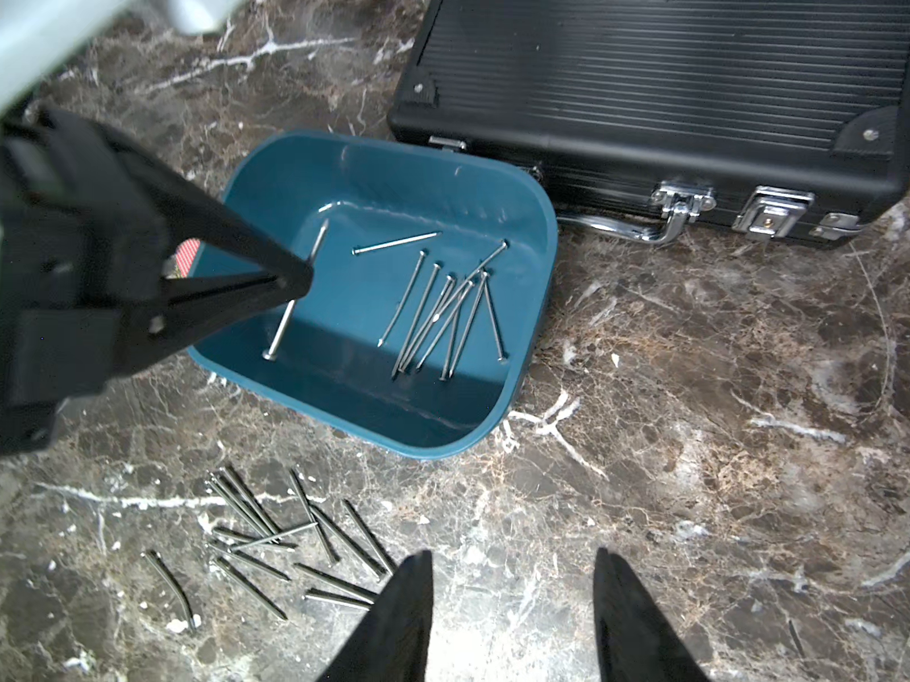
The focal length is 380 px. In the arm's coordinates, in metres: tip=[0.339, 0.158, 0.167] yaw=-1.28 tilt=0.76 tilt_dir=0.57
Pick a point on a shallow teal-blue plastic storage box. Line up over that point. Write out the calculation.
Shallow teal-blue plastic storage box: at (385, 190)
Spot straight below the gripper: (572, 502)
Offset right in the image ≈ -0.132 m
Offset up in the image ≈ 0.211 m
Image right, in the arm's axes = (cos(yaw), sin(yaw)) = (cos(-1.28), sin(-1.28)) = (0.287, -0.958)
Image up, in the arm's axes = (-sin(yaw), cos(yaw)) = (0.958, 0.287)
Move = offset right × image right + offset up × image up = -0.132 × (0.287, -0.958) + 0.211 × (0.958, 0.287) = (0.164, 0.187) m
Goal = tip + move = (0.339, 0.158) + (0.164, 0.187) = (0.503, 0.345) m
Length of the move = √(0.164² + 0.187²) = 0.249 m
Lined up before moving (within 0.02 m)? 0.249 ≥ 0.02, so no
